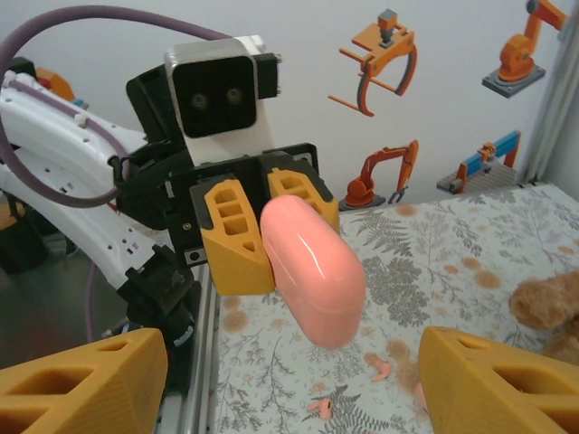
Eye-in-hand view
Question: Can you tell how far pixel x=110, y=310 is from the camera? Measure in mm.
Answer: about 597 mm

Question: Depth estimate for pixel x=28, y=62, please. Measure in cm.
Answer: about 38.0 cm

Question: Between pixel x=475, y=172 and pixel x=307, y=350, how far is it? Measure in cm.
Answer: about 59.2 cm

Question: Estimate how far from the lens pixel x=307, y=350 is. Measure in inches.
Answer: about 19.7 in

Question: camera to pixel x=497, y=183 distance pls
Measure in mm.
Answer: about 845 mm

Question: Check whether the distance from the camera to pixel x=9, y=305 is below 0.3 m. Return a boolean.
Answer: false

